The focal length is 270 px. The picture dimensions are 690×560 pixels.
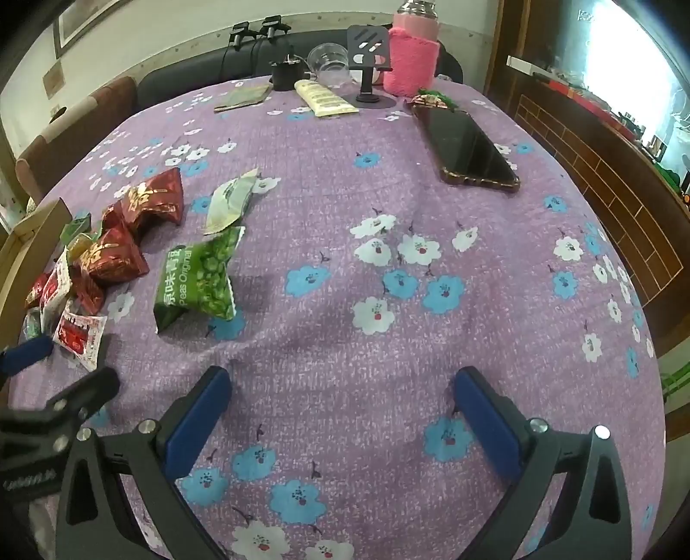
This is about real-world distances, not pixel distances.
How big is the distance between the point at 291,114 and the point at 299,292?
0.267 meters

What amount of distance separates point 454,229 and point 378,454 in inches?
5.41

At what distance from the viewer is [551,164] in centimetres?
21.0

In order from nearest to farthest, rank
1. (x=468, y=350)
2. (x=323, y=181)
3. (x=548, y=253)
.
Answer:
(x=468, y=350) → (x=548, y=253) → (x=323, y=181)

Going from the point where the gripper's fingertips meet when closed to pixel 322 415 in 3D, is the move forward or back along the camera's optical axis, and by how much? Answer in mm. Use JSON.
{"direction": "back", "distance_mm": 28}

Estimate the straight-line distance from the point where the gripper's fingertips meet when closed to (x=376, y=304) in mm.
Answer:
34

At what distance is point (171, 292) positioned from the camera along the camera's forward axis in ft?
0.347

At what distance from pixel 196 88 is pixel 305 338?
157.2cm

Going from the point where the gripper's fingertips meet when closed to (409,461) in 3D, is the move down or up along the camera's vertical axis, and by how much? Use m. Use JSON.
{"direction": "down", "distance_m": 0.031}

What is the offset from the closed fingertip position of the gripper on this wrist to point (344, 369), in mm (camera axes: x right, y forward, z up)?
(-1, -17, 2)

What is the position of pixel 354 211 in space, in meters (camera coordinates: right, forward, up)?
(0.007, 0.167, 0.052)

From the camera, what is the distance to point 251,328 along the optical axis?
12.3cm

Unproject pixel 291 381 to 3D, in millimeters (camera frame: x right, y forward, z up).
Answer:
(-23, 109, -39)

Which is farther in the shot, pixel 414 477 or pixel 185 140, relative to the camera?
pixel 185 140

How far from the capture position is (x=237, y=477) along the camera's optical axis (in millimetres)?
84

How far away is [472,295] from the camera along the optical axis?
130 millimetres

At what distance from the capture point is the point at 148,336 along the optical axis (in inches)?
4.70

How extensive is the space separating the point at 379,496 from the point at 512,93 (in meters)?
1.479

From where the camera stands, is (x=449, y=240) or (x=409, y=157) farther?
(x=409, y=157)

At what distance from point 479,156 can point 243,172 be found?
0.696ft

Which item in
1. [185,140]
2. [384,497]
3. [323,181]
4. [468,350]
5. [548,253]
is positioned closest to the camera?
[384,497]

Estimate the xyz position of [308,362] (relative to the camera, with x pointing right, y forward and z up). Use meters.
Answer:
(-0.015, 0.114, -0.031)

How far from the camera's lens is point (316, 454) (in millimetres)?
91

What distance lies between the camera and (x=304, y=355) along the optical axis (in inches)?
4.55

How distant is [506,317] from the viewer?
0.120 metres

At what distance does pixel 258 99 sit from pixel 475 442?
0.471 meters

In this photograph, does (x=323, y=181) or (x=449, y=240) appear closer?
(x=449, y=240)
